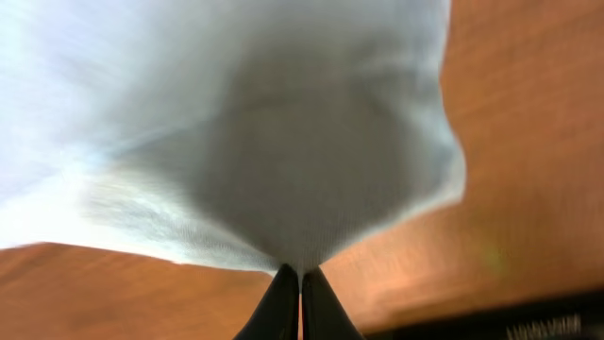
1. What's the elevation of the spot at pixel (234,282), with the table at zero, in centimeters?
0 centimeters
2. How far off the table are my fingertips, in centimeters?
9 centimeters
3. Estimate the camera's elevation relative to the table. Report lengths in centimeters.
15 centimeters
